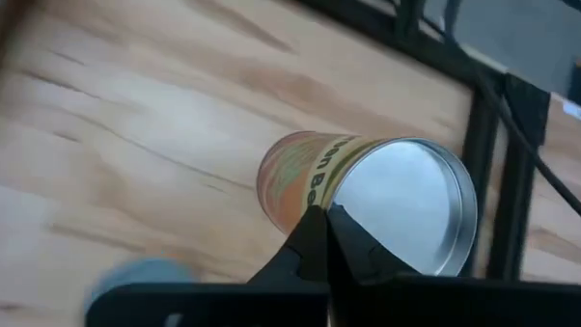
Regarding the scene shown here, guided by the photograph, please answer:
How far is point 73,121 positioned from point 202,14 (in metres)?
0.131

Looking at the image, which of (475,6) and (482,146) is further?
(475,6)

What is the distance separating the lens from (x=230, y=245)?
0.248 m

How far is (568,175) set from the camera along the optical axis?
0.357m

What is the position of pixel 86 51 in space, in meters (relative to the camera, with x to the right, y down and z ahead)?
(-0.154, -0.085, 0.234)

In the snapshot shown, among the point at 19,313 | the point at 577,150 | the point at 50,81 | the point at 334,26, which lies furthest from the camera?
the point at 577,150

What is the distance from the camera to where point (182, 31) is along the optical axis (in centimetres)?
25.6

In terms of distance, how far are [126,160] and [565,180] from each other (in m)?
0.454

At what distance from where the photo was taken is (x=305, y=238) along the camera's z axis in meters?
0.077

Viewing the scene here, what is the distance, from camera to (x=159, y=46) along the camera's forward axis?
24.9cm

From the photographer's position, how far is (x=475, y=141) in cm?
31.0

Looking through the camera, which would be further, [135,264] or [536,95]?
[536,95]

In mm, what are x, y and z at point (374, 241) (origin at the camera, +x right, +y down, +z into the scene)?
(21, 19, 77)

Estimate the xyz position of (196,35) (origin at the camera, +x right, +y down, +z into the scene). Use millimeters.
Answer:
(-78, -106, 258)

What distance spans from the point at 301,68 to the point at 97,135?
6.84 inches

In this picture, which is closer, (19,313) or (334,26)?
(19,313)

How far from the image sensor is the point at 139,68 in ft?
0.798

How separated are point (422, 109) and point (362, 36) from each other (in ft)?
0.309

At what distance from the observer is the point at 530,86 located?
327mm

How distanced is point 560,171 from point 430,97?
0.186 metres

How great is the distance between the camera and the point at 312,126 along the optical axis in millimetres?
279

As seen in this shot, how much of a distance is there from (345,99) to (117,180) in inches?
7.96

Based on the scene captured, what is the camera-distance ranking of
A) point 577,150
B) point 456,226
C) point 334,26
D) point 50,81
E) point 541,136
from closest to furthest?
point 456,226, point 50,81, point 334,26, point 541,136, point 577,150
